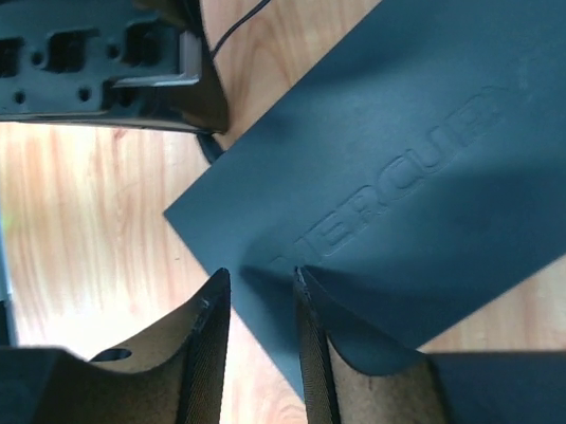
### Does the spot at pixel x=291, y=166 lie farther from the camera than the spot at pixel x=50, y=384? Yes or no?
yes

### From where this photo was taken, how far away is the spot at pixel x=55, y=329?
21.9 cm

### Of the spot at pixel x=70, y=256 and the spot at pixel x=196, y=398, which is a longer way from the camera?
the spot at pixel x=70, y=256

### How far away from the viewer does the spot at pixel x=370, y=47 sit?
13.8 cm

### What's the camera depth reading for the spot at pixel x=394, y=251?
14.1 cm

